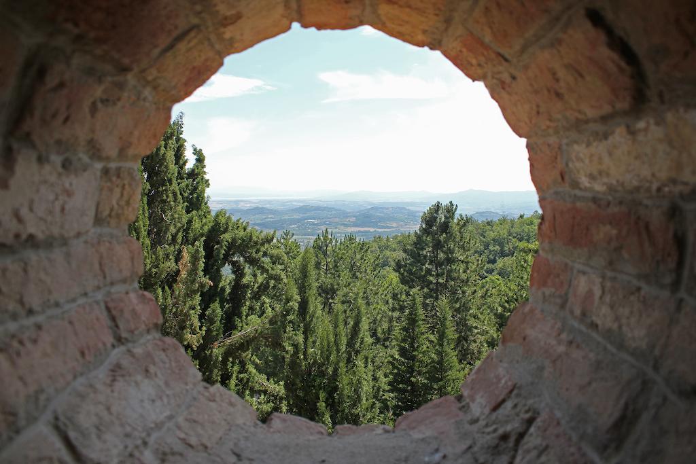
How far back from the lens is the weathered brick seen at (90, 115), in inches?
26.8 inches
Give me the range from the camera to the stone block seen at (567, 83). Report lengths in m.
0.687 meters
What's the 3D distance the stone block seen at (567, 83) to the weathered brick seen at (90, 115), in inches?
26.2 inches
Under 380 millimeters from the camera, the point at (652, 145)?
no
